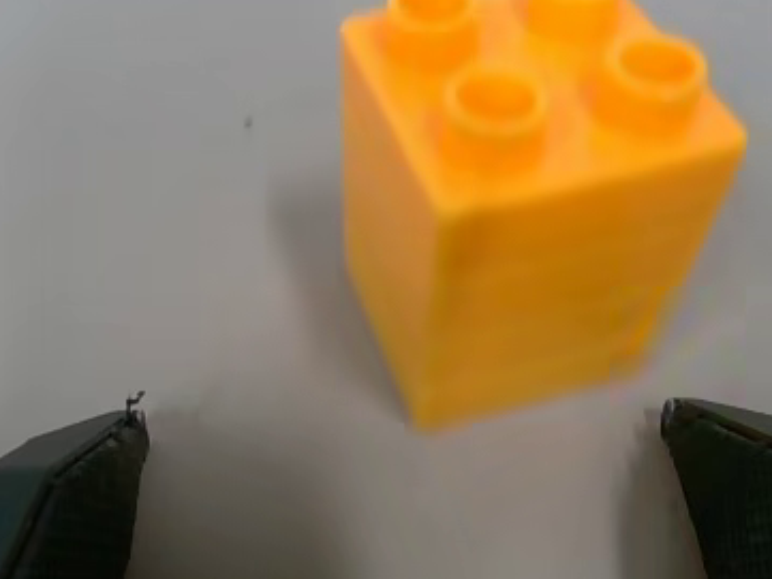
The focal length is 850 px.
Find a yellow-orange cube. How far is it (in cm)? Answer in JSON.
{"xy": [537, 178], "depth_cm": 7.5}
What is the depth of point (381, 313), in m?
0.100
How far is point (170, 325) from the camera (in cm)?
11.0
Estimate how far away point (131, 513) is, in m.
0.090
